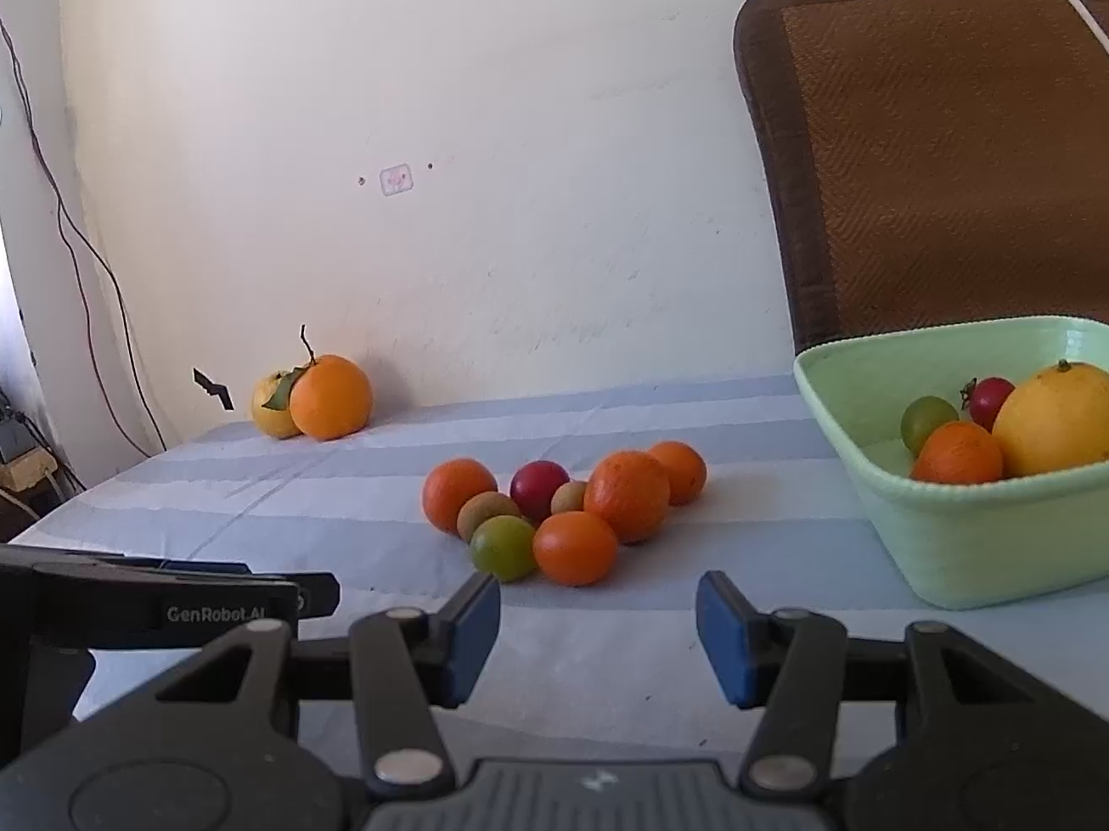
Let's figure out how wide the orange at column 574, row 544 is. (in mm)
31 millimeters.

For the big yellow fruit at column 1069, row 418 and the green fruit at column 503, row 544, whose distance to the camera is larger?
The green fruit.

Which of the orange at column 574, row 544 and the basket is the camera farther from?
The orange.

how far away is the orange at column 574, row 544 from the basket at column 1027, row 536
(in mm)
153 millimeters.

